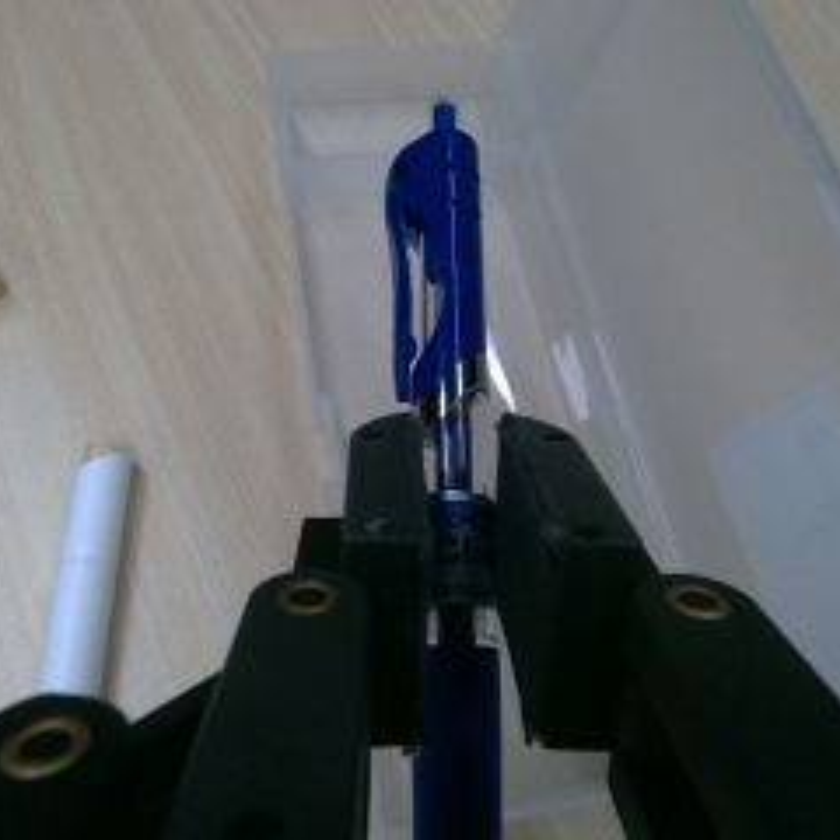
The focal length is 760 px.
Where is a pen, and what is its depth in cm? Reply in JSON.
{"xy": [99, 488], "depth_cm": 17.5}
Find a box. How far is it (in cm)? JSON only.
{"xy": [708, 337], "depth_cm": 16.0}
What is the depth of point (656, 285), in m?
0.18
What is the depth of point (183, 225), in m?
0.22
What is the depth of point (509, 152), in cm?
24.4
